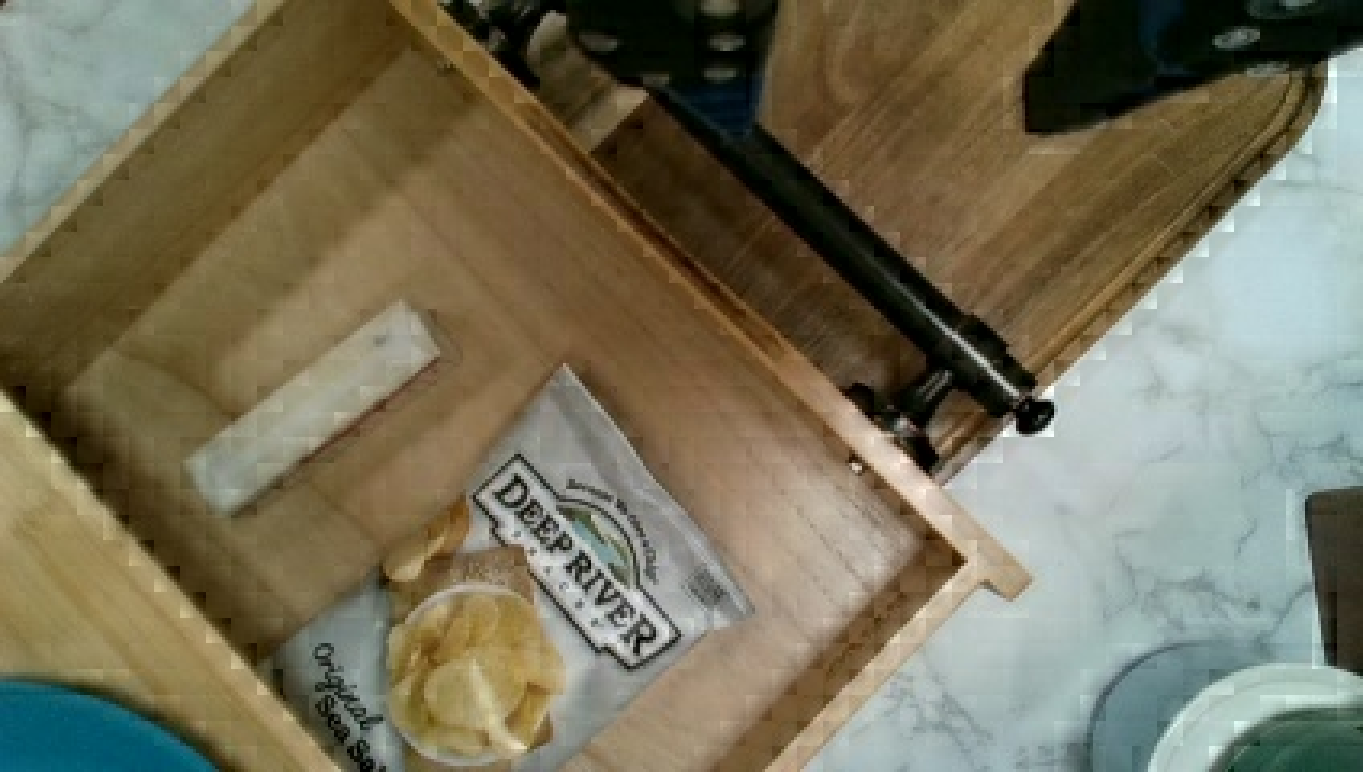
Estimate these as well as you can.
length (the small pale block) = 11.9 cm
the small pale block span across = 2.9 cm
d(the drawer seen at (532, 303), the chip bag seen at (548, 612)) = 13.9 cm
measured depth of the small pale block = 42.1 cm
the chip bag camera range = 40.3 cm
